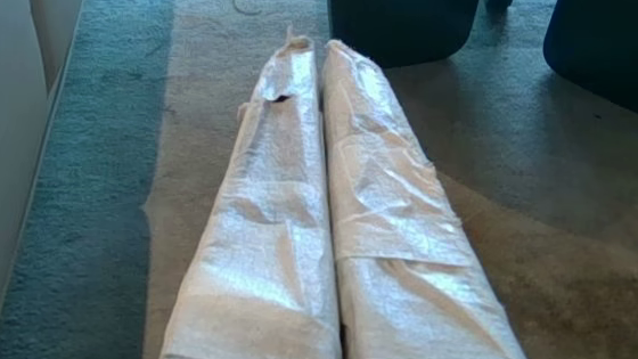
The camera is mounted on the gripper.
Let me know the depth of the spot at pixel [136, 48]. 128 centimeters.
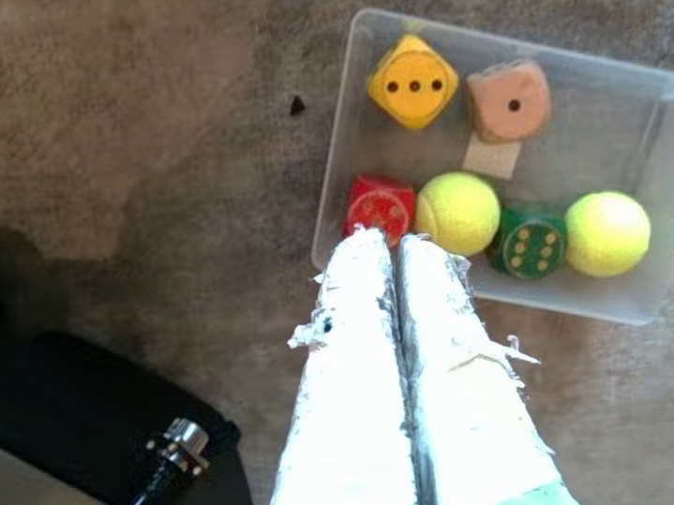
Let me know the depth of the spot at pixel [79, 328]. 55 centimeters.
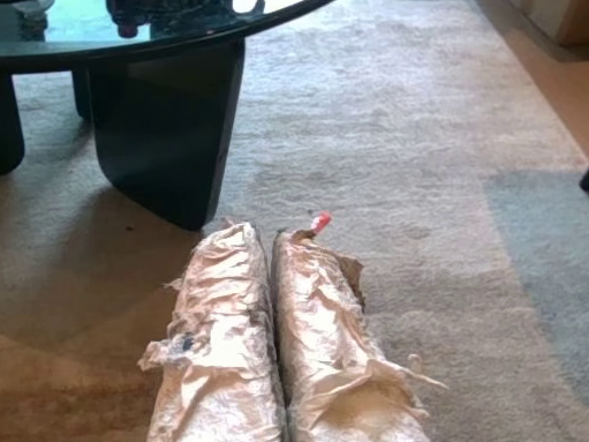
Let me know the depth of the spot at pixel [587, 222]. 129 centimeters.
